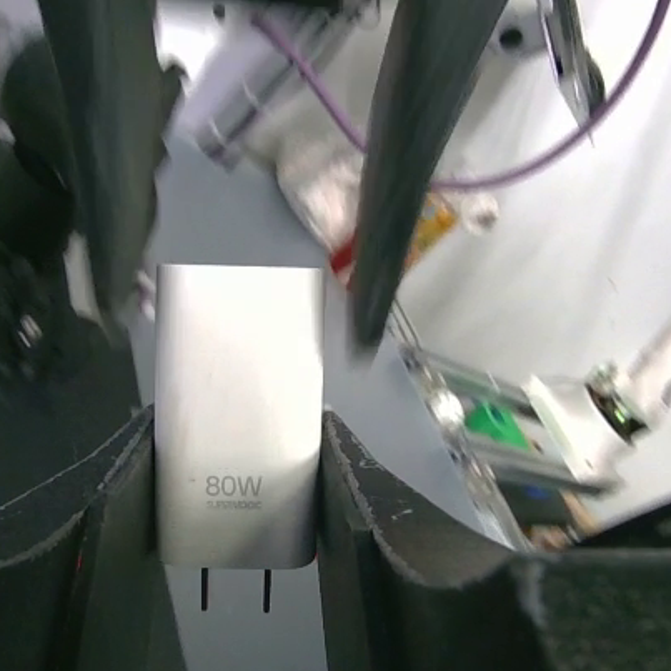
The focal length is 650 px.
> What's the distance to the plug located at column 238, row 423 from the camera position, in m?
roughly 0.117 m
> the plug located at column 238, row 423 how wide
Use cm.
roughly 3.1 cm
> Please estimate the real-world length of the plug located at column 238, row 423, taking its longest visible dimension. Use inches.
roughly 2.1 in
